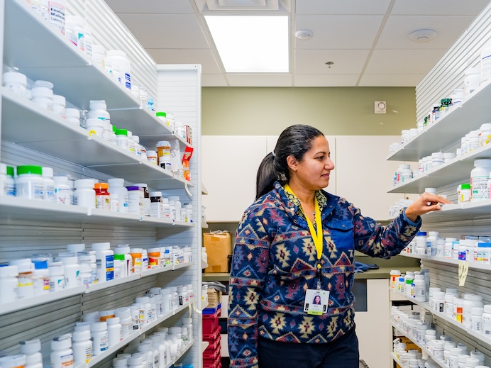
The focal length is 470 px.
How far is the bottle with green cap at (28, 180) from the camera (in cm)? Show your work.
Endpoints: (30, 164), (30, 199)
Actual size ≈ 11.2 cm
Apparent size = 199 - 164 = 35 px
Depth = focal length * actual size / apparent size = 470 * 11.2 / 35 = 150.4 cm
